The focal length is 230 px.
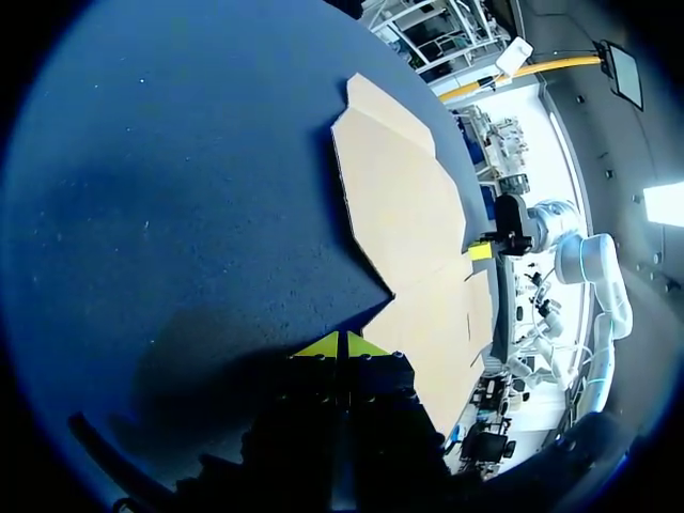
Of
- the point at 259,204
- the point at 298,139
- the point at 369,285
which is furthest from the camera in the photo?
the point at 369,285

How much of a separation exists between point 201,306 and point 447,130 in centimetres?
53.8

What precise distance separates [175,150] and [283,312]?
0.256 ft

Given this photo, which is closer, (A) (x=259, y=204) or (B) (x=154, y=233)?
(B) (x=154, y=233)

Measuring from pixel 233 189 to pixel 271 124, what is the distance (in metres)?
0.043

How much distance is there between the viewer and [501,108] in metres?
3.112

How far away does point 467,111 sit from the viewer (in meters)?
3.369

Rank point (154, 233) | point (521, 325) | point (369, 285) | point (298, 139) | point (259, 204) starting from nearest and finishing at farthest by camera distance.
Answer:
point (154, 233) → point (259, 204) → point (298, 139) → point (369, 285) → point (521, 325)

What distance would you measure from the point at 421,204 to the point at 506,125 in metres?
5.240

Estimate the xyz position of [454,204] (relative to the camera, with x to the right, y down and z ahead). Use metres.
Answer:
(0.152, -0.063, 0.279)

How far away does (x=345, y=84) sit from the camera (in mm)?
150

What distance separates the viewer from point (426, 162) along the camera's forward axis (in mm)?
235

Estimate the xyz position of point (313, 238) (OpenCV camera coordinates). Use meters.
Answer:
(-0.014, -0.005, 0.104)

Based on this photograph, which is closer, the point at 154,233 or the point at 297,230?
the point at 154,233

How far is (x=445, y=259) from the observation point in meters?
0.222

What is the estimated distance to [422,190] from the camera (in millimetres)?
205

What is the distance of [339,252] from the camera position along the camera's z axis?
11.5 cm

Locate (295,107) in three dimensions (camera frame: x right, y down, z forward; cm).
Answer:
(-2.7, -8.1, 10.7)

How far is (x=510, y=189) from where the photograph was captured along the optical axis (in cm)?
326.9

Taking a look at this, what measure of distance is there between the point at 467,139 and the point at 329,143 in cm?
474.6

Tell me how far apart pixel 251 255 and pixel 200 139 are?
0.173ft

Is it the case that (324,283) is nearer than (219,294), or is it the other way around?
(219,294)

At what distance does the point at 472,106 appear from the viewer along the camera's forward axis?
3243 millimetres
